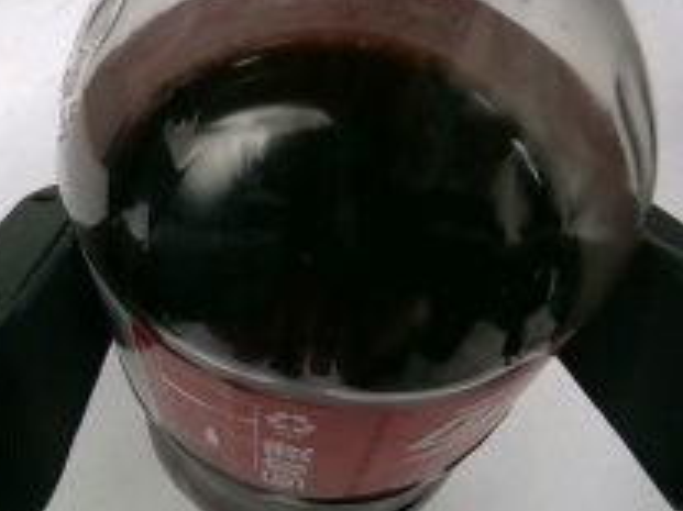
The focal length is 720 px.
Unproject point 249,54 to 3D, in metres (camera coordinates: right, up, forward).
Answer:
(-0.009, 0.020, 0.069)

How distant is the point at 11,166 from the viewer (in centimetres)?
23.0

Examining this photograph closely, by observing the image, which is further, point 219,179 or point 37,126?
point 37,126

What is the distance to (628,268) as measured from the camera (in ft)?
0.318

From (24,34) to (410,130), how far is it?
0.240 m

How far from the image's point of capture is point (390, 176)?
0.069 meters

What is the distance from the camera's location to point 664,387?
9.3 cm

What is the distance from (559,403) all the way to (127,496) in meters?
0.122

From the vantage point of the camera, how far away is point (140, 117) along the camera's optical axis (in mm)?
71

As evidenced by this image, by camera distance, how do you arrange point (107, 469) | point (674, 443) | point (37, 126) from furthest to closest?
1. point (37, 126)
2. point (107, 469)
3. point (674, 443)

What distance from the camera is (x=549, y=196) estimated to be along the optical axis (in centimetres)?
7.5

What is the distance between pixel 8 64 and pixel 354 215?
9.07 inches

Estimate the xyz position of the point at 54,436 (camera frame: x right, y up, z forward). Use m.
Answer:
(-0.035, -0.022, 0.085)

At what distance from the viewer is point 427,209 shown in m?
0.069

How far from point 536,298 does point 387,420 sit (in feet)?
0.065

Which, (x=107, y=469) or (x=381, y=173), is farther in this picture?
(x=107, y=469)

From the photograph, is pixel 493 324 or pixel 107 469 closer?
pixel 493 324

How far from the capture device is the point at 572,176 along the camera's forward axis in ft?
0.250

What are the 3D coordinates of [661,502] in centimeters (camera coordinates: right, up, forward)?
(8.5, -6.6, 20.2)

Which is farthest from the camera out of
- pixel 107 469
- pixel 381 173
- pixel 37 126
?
pixel 37 126

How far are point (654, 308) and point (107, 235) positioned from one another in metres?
0.067

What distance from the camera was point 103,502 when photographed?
0.604 ft

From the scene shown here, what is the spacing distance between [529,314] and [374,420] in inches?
0.76
